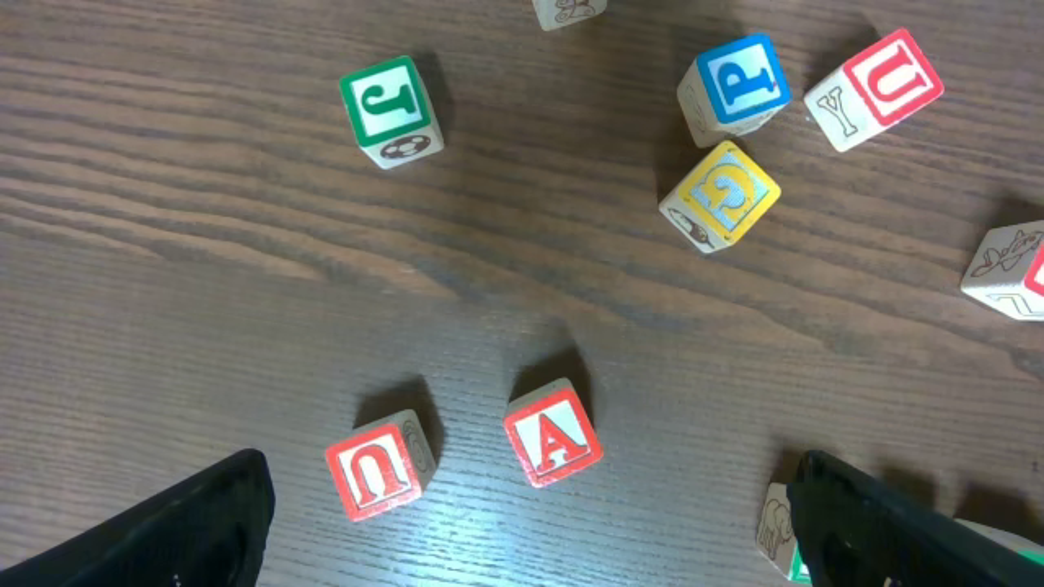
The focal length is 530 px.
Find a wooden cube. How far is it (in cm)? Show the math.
Position in the image: (720, 201)
Edges: (692, 172), (750, 229)
Span in the image = sqrt((750 - 692)^2 + (229 - 172)^2) = 81 px
True span: about 3.1 cm
Depth = focal length * true span / span in the image = 530 * 3.1 / 81 = 20.3 cm
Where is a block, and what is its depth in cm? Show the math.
Position in the image: (886, 82)
Edges: (851, 58), (893, 124)
Span in the image = sqrt((893 - 851)^2 + (124 - 58)^2) = 78 px
True span: about 3.0 cm
Depth = focal length * true span / span in the image = 530 * 3.0 / 78 = 20.4 cm
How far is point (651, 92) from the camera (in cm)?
23.4
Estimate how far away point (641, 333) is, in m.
0.230
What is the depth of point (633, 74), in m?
0.234
